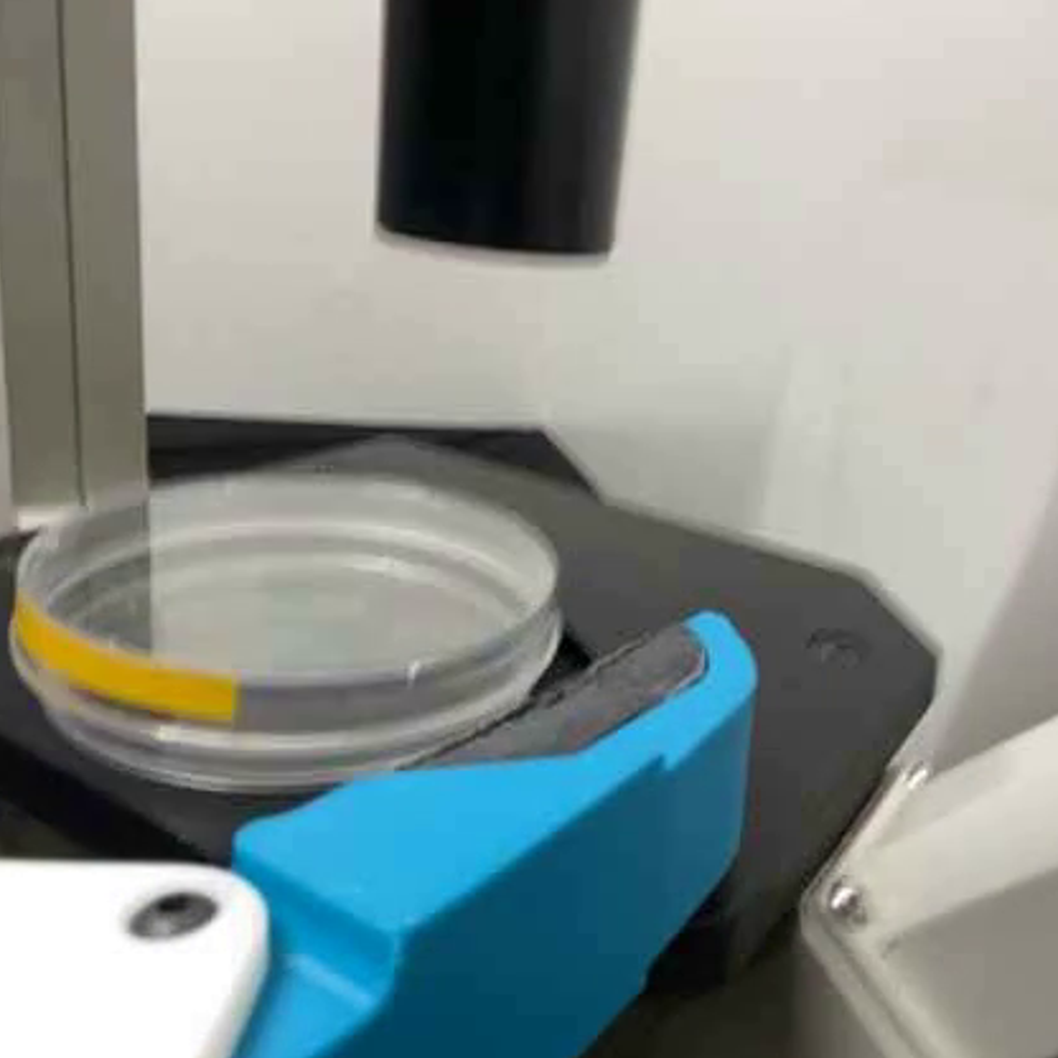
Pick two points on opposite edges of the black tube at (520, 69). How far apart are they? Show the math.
Real size: about 4.4 cm
Endpoints: (384, 62), (628, 76)
Size in the image = sqrt((628 - 384)^2 + (76 - 62)^2) = 244 px
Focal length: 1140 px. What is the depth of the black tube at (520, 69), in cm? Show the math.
Depth = focal length * real size / size in the image = 1140 * 4.4 / 244 = 20.6 cm
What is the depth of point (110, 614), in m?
0.21
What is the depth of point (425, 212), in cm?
20.7
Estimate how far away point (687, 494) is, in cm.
78.4
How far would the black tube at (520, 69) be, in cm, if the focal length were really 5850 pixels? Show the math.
Depth = focal length * real size / size in the image = 5850 * 4.4 / 244 = 105.5 cm
